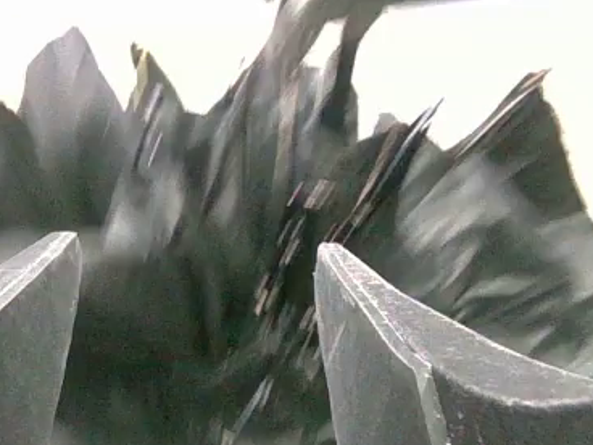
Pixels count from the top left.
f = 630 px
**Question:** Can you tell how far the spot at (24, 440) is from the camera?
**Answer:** 105 millimetres

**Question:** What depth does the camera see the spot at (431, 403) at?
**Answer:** 70 millimetres

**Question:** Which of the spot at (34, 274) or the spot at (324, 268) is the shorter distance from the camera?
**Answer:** The spot at (34, 274)

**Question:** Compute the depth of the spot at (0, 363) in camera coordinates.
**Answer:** 91 millimetres

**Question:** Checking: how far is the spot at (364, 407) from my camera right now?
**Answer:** 98 millimetres

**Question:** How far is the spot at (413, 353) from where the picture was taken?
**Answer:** 86 millimetres

